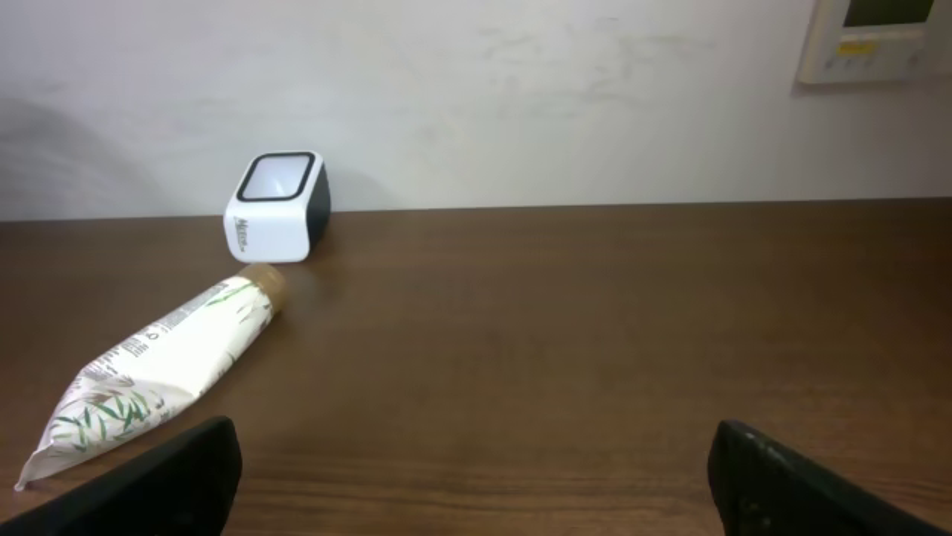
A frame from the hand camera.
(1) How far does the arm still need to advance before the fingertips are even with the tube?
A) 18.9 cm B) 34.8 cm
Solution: A) 18.9 cm
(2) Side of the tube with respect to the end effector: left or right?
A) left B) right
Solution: A) left
